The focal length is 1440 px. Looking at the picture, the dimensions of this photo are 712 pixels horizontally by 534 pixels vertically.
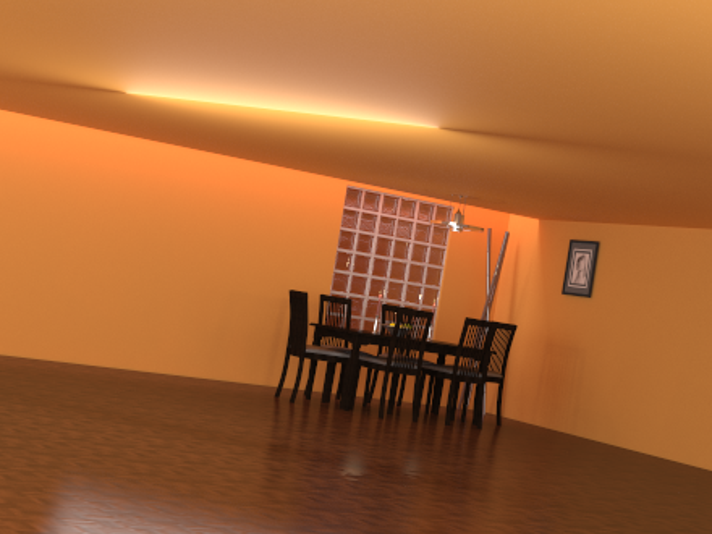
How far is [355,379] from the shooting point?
1049 cm

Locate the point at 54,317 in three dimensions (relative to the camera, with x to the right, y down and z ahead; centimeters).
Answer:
(-224, 38, 1061)

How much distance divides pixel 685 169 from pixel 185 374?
514 cm

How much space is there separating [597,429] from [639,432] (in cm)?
48

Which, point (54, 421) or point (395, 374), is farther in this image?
point (395, 374)

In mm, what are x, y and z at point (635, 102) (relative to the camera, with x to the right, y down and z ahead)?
(1050, -617, 5420)

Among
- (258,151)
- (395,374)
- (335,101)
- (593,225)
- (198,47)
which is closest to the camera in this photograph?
(198,47)

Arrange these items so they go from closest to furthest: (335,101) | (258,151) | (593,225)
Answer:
(335,101)
(258,151)
(593,225)

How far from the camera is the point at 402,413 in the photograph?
1090 cm

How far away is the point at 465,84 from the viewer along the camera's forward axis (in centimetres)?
563

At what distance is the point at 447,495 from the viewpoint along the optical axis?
6.49 metres

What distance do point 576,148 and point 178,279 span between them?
4787 mm

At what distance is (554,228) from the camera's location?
12077mm

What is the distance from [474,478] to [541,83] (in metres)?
2.71

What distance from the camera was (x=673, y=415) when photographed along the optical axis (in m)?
10.5

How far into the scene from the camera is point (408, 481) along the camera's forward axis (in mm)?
6799

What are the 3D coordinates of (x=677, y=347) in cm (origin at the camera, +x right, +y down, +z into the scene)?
(238, 59, 1062)

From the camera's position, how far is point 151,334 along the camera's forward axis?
11009 mm

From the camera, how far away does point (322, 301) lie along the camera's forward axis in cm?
1117

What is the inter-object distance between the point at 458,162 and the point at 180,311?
334 cm

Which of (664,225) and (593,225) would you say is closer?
(664,225)

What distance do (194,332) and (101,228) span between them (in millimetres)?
1120

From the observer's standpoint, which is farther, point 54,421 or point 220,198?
point 220,198
